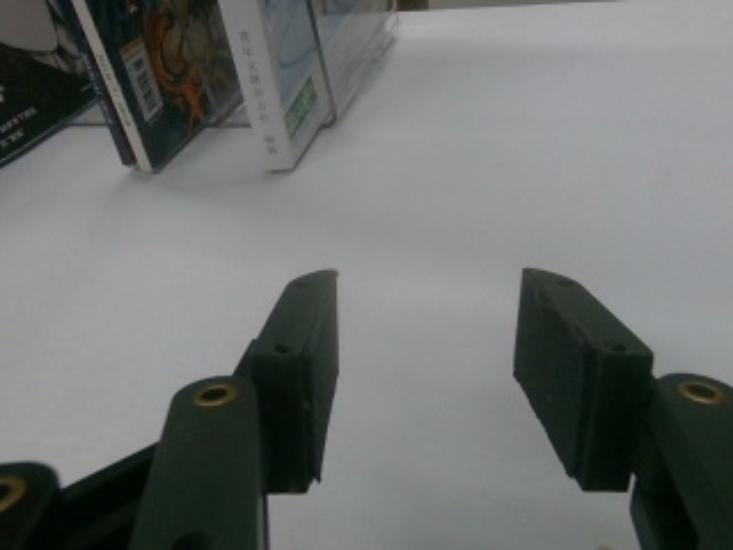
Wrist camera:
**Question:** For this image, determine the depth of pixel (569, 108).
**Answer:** 27.0 cm.

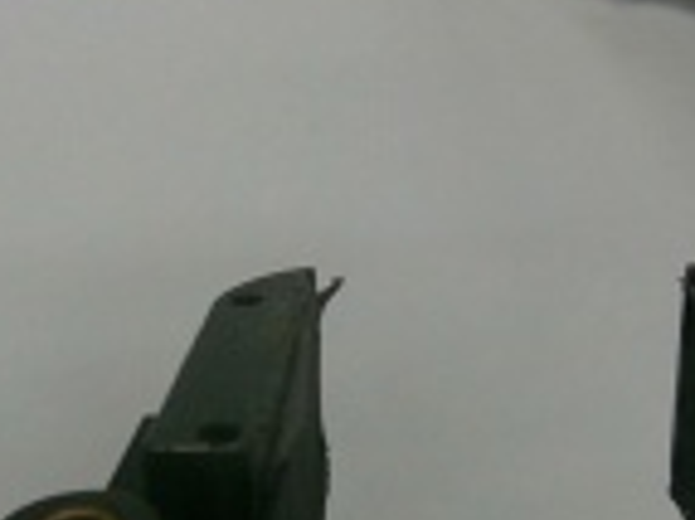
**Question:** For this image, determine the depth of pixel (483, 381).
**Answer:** 18.9 cm.

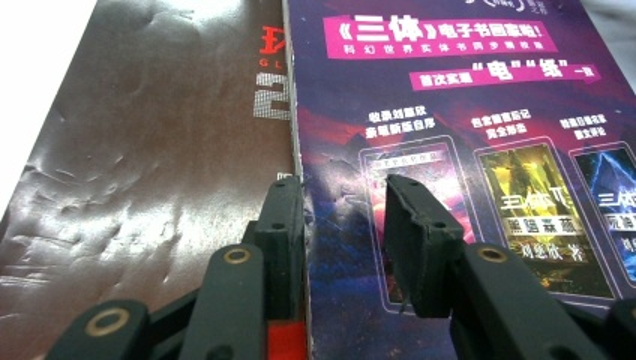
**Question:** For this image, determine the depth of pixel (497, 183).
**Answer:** 11.0 cm.

